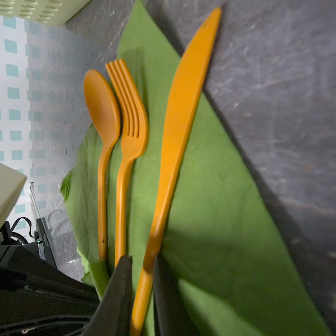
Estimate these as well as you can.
How far do the arm's fingertips sit from the slim orange plastic spoon at pixel (102, 110)? Measure in centimeters. No need to be exact. Leave out the unit. -> 9
Move the jaws to point at the thin green paper napkin at pixel (213, 189): how far each way? Measure in centimeters. No need to be exact. -> 3 to the right, 5 up
